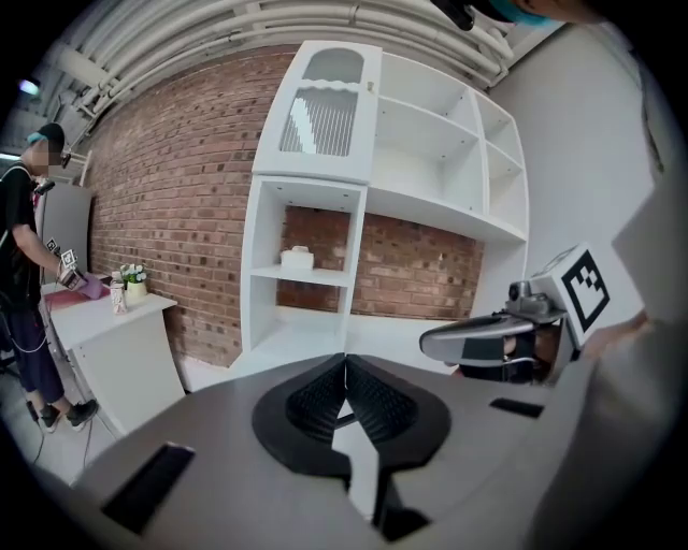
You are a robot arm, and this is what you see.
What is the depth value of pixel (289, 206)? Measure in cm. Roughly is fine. around 66 cm
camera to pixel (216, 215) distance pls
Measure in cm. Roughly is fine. around 63 cm
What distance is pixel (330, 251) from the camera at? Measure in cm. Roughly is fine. around 71 cm
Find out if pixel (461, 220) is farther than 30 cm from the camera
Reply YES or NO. YES
